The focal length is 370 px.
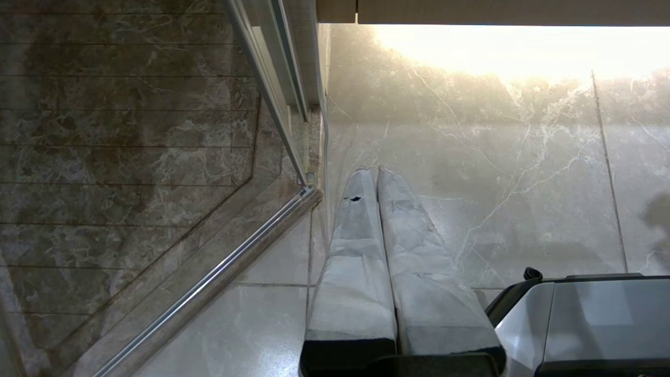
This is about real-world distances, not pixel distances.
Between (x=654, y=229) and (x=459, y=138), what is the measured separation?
389 millimetres

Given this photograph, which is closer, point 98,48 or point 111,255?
point 111,255

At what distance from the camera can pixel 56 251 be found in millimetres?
683

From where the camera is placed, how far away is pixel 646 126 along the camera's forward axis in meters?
0.735

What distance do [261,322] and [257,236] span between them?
14.9 cm

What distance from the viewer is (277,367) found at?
24.63 inches

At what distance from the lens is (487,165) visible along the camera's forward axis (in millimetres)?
719

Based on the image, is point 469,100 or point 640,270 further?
point 469,100

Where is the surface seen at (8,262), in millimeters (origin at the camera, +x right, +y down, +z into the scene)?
(-583, 132, 686)

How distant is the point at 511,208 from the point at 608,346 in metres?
0.318

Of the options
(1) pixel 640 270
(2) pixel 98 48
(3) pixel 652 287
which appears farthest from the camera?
(2) pixel 98 48

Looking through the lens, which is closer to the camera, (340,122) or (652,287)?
(652,287)

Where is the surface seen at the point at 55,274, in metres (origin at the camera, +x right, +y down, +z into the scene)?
(-0.492, 0.152, 0.673)

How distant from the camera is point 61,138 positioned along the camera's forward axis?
0.747 m

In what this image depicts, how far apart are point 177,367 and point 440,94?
2.285ft

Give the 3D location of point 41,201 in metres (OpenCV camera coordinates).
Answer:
(-0.543, 0.024, 0.711)

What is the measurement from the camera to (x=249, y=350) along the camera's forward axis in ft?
2.082

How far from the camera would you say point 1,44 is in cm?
82.1

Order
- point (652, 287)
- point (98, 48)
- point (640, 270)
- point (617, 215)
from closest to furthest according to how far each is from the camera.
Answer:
point (652, 287) → point (640, 270) → point (617, 215) → point (98, 48)

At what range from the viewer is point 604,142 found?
727 mm

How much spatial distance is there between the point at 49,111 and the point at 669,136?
122.2cm

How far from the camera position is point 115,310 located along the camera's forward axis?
652mm

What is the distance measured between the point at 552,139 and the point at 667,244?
0.895ft
